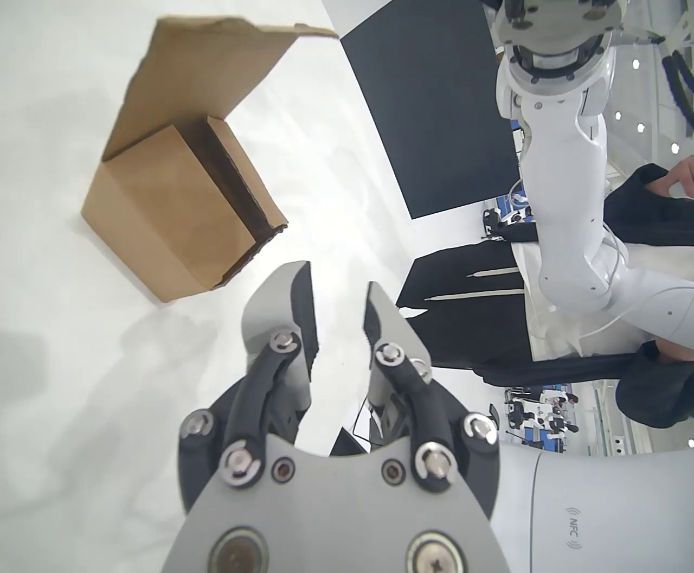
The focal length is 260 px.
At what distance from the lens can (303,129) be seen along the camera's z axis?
345 mm

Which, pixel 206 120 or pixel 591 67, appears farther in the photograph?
pixel 591 67

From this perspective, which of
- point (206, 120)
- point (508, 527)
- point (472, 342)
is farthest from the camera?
point (472, 342)

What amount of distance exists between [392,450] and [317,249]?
29.9cm

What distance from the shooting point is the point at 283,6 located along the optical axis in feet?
1.102

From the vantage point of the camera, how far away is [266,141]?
29.4 centimetres

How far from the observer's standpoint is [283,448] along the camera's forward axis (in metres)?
0.062

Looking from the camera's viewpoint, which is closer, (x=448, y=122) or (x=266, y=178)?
(x=266, y=178)

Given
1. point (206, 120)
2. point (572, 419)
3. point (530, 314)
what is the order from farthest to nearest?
point (572, 419)
point (530, 314)
point (206, 120)

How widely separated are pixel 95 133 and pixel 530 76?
0.344 m

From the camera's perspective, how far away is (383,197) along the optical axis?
0.505 m

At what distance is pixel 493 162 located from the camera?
0.918 m

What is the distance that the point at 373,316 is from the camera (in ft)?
0.356

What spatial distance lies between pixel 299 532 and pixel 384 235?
47.7 cm

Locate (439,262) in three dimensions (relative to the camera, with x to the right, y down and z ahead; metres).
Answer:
(0.307, -0.084, 0.786)

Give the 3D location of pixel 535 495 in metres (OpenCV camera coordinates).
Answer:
(0.219, 0.228, 0.266)

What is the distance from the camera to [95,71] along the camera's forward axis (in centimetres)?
17.1

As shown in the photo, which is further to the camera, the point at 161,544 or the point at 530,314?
the point at 530,314

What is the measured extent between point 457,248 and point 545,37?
66.9 centimetres

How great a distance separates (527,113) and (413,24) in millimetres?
855

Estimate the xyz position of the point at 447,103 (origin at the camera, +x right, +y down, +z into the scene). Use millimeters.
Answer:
(374, -645, 865)

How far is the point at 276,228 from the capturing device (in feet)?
0.554

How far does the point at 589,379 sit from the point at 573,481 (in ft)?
1.381
